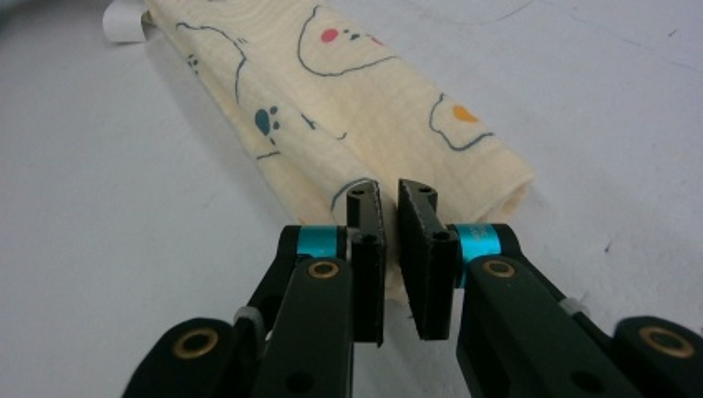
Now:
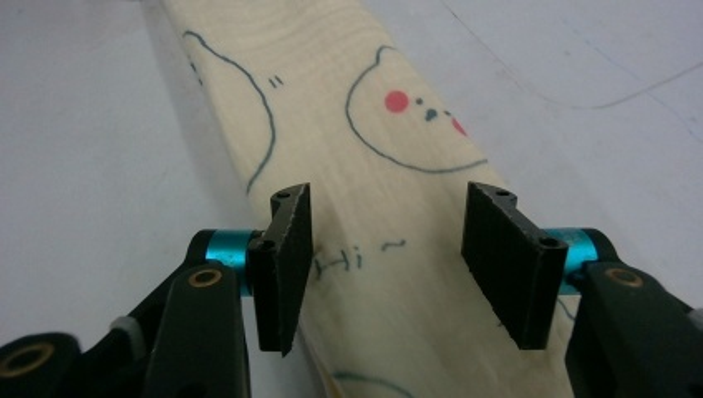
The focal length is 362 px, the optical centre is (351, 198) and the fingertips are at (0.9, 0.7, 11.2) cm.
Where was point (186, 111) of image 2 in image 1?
[190, 100]
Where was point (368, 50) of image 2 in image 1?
[307, 9]
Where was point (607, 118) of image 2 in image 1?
[508, 24]
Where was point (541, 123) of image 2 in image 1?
[457, 39]
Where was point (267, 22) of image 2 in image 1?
[237, 11]
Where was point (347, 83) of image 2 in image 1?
[296, 36]
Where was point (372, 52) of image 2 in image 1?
[309, 9]
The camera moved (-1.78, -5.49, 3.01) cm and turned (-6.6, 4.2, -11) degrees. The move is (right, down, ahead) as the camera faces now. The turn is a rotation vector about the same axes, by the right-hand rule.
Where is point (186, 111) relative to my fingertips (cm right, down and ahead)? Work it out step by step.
Same point in image 1: (190, 100)
Lens distortion: small
With the camera's turn undone = (190, 100) rotated by (6.6, -4.2, 11) degrees = (177, 15)
Disparity in y = 15 − 111 = -96 px
Pixels from centre = 15 − 198 = -183 px
Depth = (focal length × move down − pixels from centre × move ahead) ÷ disparity = (362 × (-5.49) − (-183) × 3.01) ÷ (-96) = (-1987.38 − (-550.83)) ÷ (-96) = -1436.55 ÷ (-96) = 15.0 cm
Right of the camera = (x − centre x) × depth ÷ focal length = (186 − 351) × 15.0 ÷ 362 = -6.8 cm
Down from the camera = (y − centre y) × depth ÷ focal length = (111 − 198) × 15.0 ÷ 362 = -3.6 cm
Offset = (right, down, depth) − fingertips = (-6.8, -3.6, 15.0) − (0.9, 0.7, 11.2) = (-7.7, -4.3, 3.8) cm
Would the fingertips close on that exact spot? no
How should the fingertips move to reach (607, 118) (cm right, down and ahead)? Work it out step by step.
Same point in image 1: (508, 24)
Lens distortion: small
With the camera's turn undone = (508, 24) rotated by (6.6, -4.2, 11) degrees = (520, 9)
Disparity in y = 9 − 118 = -109 px
Pixels from centre = 9 − 198 = -189 px
Depth = (focal length × move down − pixels from centre × move ahead) ÷ disparity = (362 × (-5.49) − (-189) × 3.01) ÷ (-109) = (-1987.38 − (-568.89)) ÷ (-109) = -1418.49 ÷ (-109) = 13.0 cm
Right of the camera = (x − centre x) × depth ÷ focal length = (607 − 351) × 13.0 ÷ 362 = 9.2 cm
Down from the camera = (y − centre y) × depth ÷ focal length = (118 − 198) × 13.0 ÷ 362 = -2.9 cm
Offset = (right, down, depth) − fingertips = (9.2, -2.9, 13.0) − (0.9, 0.7, 11.2) = (8.3, -3.6, 1.8) cm
Would the fingertips close on that exact spot? no
